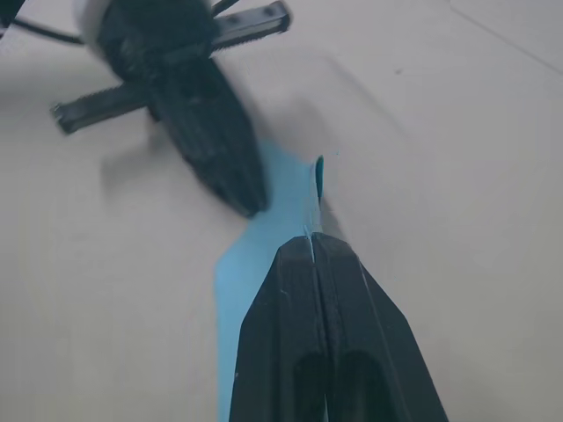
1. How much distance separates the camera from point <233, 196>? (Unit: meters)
0.146
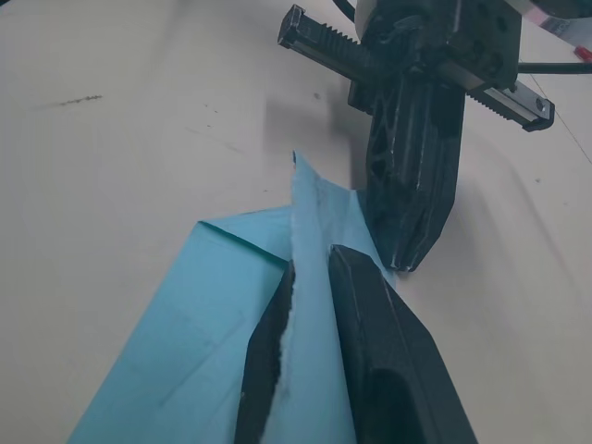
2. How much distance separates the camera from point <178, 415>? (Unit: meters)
0.081
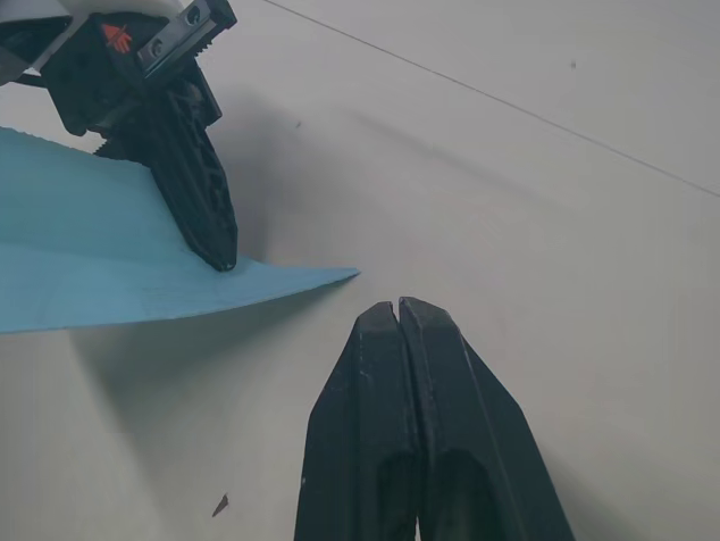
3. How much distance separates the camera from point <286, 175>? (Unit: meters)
0.226
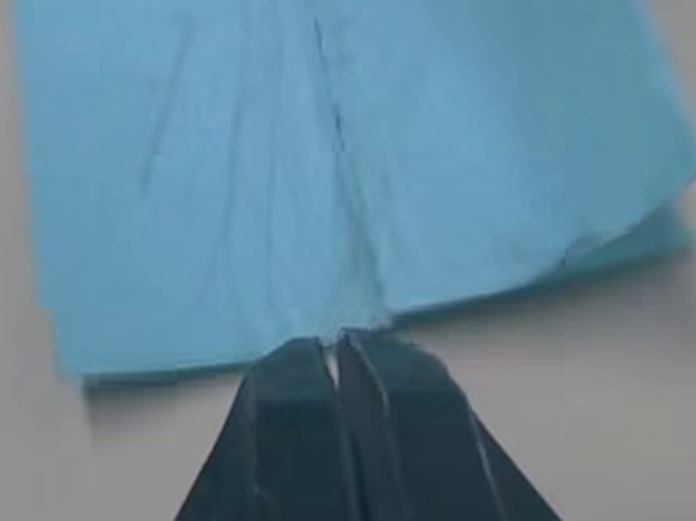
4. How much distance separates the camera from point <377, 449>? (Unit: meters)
0.072
